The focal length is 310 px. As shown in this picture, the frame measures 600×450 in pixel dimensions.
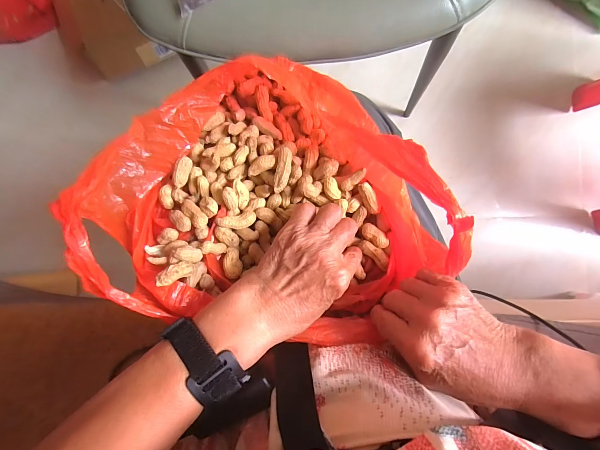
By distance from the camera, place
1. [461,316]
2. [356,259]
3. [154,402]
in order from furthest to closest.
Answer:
[356,259], [461,316], [154,402]

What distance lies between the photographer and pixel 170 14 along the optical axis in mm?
367

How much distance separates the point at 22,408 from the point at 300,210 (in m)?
0.533

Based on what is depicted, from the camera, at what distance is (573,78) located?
2.489ft

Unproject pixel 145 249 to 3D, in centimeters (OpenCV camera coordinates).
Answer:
(-14.2, 2.2, 28.5)

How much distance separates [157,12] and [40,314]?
1.535 ft

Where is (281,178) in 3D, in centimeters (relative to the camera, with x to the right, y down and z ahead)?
(-1.7, -4.4, 29.2)

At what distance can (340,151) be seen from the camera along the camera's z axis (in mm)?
308

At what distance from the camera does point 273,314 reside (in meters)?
0.245

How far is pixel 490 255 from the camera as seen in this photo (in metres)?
0.756

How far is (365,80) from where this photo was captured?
783 mm

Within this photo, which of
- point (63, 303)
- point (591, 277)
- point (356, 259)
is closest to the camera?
point (356, 259)

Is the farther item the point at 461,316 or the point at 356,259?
the point at 356,259

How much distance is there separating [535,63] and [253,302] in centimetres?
91.9

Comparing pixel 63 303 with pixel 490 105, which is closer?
pixel 63 303

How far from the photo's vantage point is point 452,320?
23.0 cm

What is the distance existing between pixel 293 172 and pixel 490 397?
23.7 centimetres

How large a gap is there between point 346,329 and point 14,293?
0.560 meters

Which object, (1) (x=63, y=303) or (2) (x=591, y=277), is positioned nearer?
(1) (x=63, y=303)

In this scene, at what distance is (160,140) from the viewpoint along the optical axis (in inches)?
11.59

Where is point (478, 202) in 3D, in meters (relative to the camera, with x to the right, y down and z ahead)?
(0.433, -0.054, 0.751)

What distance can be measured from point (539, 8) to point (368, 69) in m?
0.430

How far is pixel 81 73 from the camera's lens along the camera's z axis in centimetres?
83.0
